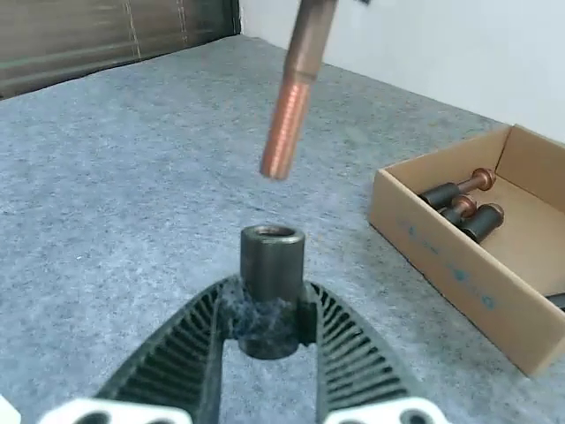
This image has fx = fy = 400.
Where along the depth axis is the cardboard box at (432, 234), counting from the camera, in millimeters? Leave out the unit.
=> 254
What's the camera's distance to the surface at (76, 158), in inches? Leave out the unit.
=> 16.2
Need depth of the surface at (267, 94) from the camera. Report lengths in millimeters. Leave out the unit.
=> 534
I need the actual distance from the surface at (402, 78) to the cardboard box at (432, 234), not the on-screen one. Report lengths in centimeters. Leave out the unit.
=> 34.1
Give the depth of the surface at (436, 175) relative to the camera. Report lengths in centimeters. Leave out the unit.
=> 32.8
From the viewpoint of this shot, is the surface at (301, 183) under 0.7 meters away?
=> yes
